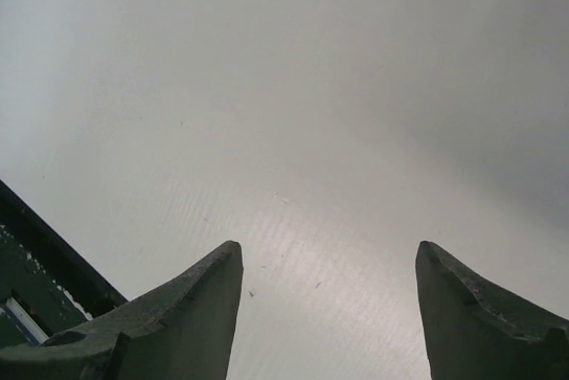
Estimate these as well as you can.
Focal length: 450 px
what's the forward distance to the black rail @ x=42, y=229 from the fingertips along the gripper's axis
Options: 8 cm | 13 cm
13 cm
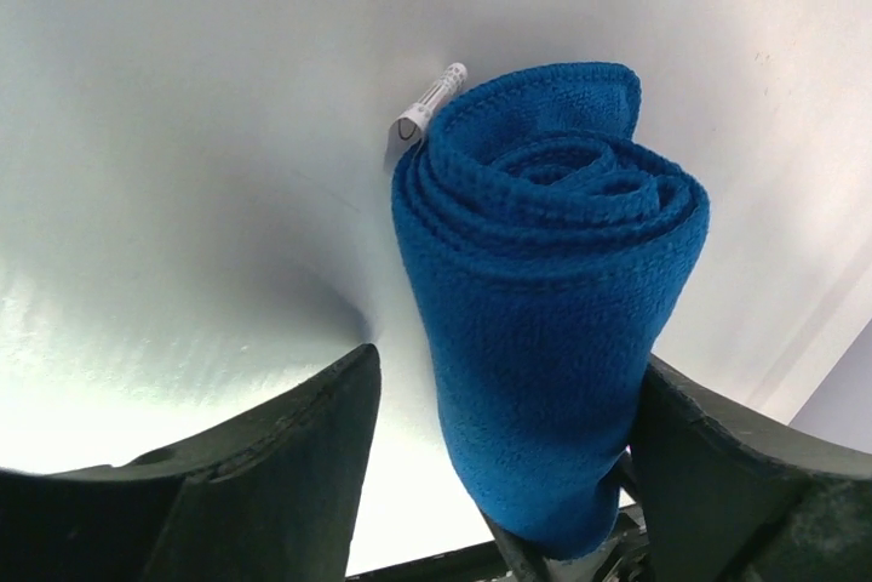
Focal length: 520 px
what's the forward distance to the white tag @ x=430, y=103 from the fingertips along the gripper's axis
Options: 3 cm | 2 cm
3 cm
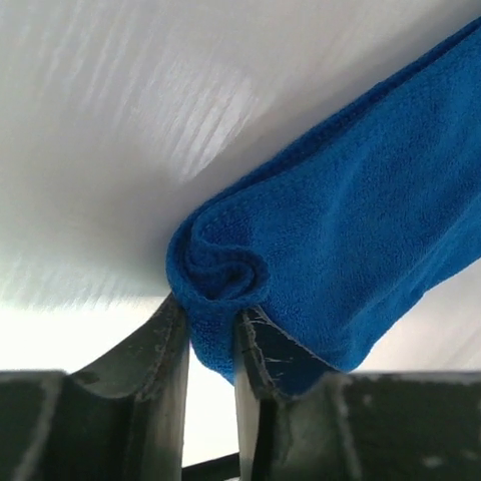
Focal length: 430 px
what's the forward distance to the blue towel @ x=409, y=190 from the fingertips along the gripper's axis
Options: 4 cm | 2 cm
4 cm
